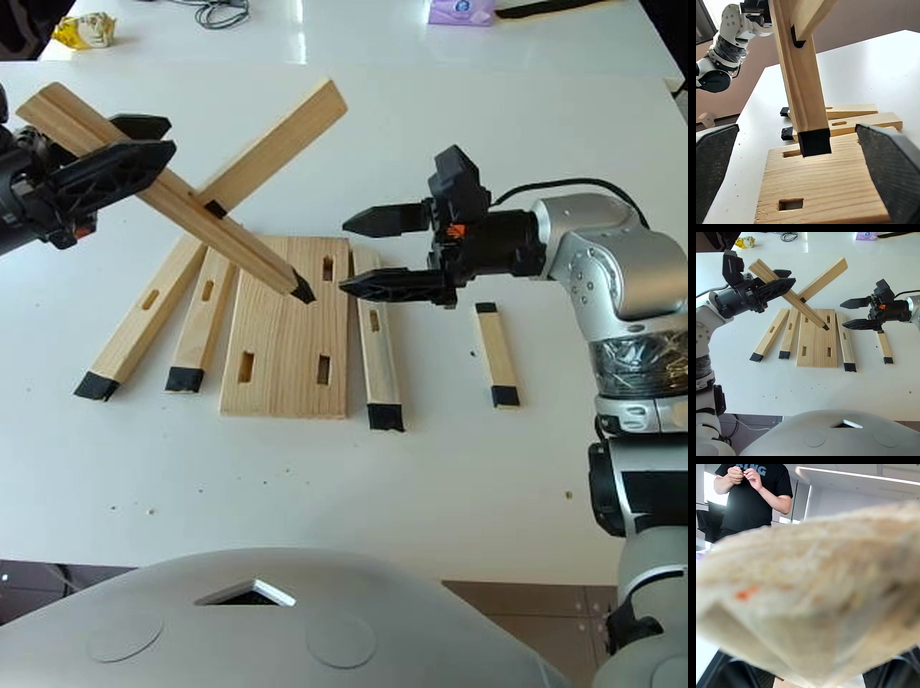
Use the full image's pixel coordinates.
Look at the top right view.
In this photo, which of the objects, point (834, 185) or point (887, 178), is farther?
point (834, 185)

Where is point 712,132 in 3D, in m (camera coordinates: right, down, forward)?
(-0.050, 0.011, 0.071)

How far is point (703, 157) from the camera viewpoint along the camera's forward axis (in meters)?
0.063

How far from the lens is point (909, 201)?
53mm

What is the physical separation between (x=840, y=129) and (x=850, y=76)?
28.0 centimetres

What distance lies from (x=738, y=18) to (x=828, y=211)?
1.363ft

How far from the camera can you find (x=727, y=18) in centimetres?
33.2

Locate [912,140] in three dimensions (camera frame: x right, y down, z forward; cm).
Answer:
(18.0, 5.0, 25.3)

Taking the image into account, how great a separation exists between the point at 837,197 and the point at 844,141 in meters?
0.098

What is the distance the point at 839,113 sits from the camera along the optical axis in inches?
12.64

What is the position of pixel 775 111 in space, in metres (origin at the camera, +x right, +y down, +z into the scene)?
(-0.098, -0.002, 0.424)

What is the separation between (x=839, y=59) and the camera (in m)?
0.656

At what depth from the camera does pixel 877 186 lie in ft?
0.248

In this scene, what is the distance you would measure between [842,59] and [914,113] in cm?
41.1

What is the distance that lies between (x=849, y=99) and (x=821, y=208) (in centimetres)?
28.4

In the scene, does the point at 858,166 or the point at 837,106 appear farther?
the point at 837,106

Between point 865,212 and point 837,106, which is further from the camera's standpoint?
point 837,106

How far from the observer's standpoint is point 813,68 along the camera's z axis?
0.135 metres

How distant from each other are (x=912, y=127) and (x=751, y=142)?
1.116ft

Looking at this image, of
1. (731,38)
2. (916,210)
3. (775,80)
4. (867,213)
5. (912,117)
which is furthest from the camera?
(775,80)

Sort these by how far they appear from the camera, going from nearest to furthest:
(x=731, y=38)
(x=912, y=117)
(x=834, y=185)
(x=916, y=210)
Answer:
(x=916, y=210) < (x=834, y=185) < (x=912, y=117) < (x=731, y=38)

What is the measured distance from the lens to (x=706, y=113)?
1.624 meters

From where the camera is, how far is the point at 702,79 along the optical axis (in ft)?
1.210
